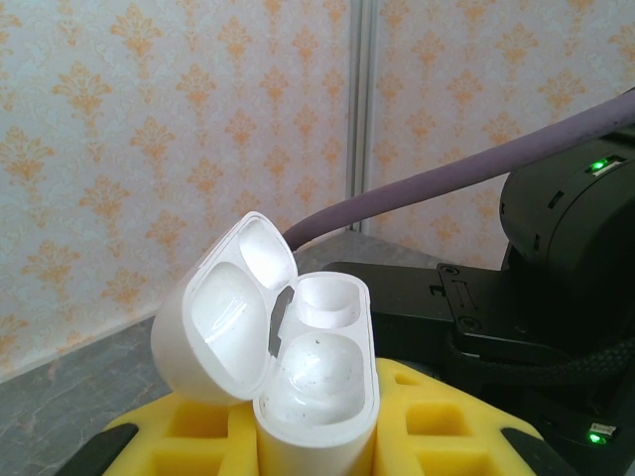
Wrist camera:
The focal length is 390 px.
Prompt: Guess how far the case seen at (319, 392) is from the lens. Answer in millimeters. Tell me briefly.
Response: From the lens, the case seen at (319, 392) is about 69 mm away.

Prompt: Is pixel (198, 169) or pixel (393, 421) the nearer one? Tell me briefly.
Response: Of pixel (198, 169) and pixel (393, 421), the camera is closer to pixel (393, 421).

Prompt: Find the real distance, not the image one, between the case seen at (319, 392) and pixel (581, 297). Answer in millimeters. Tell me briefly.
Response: Between the case seen at (319, 392) and pixel (581, 297), the distance is 78 mm.

